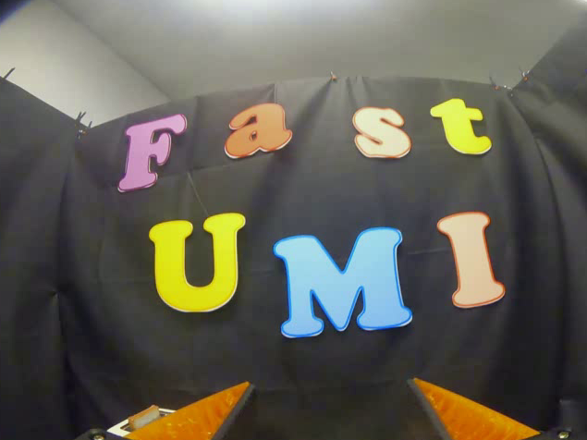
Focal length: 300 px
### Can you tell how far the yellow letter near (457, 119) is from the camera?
828 mm

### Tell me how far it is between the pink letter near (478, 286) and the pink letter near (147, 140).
1183 mm

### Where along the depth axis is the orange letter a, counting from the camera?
831 mm

